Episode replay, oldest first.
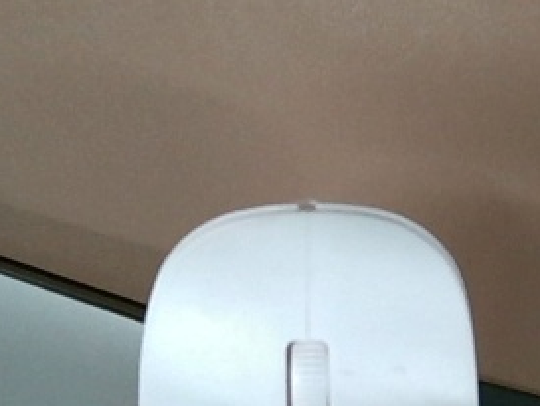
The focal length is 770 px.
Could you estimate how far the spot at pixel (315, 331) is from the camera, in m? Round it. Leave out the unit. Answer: 0.12
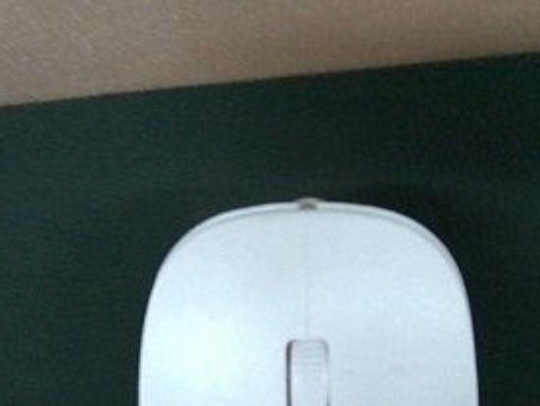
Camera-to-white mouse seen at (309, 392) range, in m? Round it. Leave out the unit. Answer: 0.12
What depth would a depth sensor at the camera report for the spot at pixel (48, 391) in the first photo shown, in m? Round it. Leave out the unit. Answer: 0.26
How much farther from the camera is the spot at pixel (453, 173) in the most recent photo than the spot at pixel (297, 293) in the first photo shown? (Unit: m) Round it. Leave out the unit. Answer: 0.04
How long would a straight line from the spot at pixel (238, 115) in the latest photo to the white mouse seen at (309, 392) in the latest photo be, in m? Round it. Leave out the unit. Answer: 0.07
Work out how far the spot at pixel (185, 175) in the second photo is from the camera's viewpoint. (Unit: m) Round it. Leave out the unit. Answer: 0.17
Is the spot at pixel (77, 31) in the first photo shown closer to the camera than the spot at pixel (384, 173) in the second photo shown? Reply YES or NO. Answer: NO
